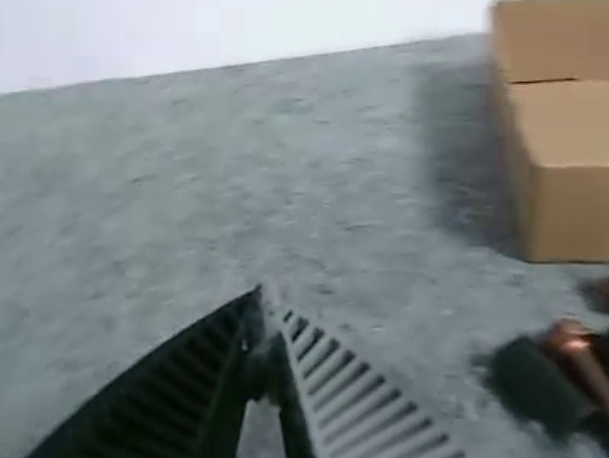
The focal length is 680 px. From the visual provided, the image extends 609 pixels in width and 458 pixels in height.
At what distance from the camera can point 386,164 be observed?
33.7 cm

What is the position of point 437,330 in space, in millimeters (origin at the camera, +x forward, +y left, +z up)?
(255, -49, -37)

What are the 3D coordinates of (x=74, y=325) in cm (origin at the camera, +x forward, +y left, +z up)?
(27.3, 9.2, -3.9)

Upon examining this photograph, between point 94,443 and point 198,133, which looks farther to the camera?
point 198,133

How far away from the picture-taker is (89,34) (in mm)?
426

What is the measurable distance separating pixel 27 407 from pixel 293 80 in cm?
24.7

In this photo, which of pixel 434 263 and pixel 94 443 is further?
pixel 434 263

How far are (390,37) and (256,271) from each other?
8.95 inches

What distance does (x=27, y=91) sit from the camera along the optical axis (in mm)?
438

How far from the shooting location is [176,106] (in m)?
0.40

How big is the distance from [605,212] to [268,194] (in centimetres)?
14.9

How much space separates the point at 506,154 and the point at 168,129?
7.30 inches

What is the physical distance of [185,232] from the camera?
31.2 cm

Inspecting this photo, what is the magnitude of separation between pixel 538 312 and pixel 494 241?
0.04 metres

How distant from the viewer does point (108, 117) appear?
1.315 feet

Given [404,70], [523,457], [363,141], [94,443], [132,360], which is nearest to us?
[94,443]

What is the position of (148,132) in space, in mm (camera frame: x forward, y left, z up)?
(384, 88, 55)

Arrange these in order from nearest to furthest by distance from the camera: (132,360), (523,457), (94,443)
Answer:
1. (94,443)
2. (523,457)
3. (132,360)

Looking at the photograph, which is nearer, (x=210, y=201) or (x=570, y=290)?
(x=570, y=290)

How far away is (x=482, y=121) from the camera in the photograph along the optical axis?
35.9 cm

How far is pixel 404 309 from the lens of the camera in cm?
26.4

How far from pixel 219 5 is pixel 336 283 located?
0.23 metres

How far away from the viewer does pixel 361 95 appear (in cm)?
39.3
